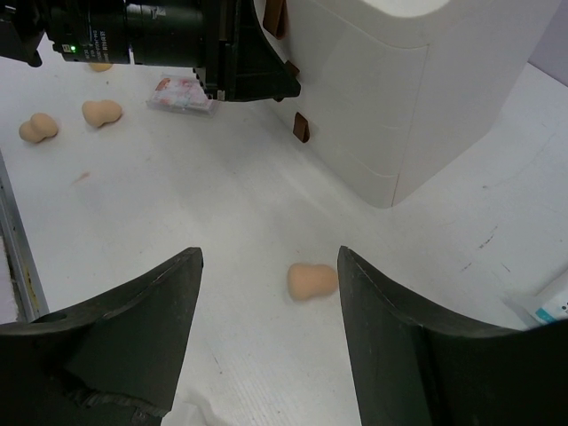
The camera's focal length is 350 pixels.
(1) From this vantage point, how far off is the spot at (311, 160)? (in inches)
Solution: 18.0
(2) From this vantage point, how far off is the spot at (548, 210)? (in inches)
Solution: 14.8
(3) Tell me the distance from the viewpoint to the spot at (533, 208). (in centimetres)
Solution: 38.1
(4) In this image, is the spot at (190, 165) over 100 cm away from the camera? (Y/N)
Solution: N
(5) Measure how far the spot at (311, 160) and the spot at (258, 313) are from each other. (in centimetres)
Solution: 20.6
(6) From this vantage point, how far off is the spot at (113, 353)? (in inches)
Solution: 2.9
